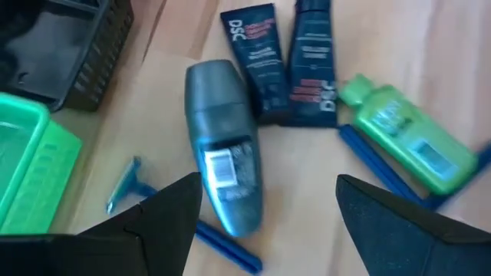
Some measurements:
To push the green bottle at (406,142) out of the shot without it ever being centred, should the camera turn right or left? left
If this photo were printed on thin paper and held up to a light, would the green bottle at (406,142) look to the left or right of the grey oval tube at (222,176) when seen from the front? right
